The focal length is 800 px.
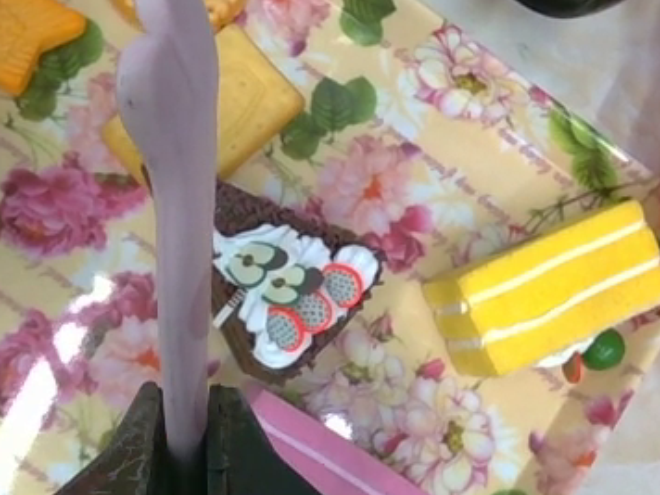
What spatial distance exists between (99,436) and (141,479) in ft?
0.500

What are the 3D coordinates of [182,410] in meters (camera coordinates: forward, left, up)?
(0.108, 0.021, -0.023)

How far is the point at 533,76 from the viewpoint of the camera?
286mm

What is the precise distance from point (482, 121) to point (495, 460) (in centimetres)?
11.1

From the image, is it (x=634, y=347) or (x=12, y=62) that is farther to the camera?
(x=634, y=347)

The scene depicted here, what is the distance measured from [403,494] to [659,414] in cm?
10.7

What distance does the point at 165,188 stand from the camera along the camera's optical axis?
0.272 ft

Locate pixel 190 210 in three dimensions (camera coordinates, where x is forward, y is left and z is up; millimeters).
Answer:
(86, 15, 4)

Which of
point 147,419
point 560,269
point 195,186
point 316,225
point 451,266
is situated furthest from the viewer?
point 451,266

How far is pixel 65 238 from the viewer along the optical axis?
0.237m

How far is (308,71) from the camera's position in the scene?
0.263m

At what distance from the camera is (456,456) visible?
10.32 inches

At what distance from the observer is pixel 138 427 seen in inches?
4.45

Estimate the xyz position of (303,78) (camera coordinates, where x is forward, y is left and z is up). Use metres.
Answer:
(0.262, 0.010, 0.054)

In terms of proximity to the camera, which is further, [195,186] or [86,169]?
[86,169]

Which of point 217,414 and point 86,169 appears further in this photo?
point 86,169

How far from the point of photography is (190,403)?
10.7 cm

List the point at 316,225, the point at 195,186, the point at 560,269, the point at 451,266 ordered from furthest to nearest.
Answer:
the point at 451,266 → the point at 560,269 → the point at 316,225 → the point at 195,186

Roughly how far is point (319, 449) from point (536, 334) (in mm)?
73

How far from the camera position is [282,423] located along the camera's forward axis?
22.1 centimetres

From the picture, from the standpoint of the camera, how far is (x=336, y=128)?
0.862 ft

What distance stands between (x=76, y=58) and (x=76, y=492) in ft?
0.605

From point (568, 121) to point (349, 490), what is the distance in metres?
0.136
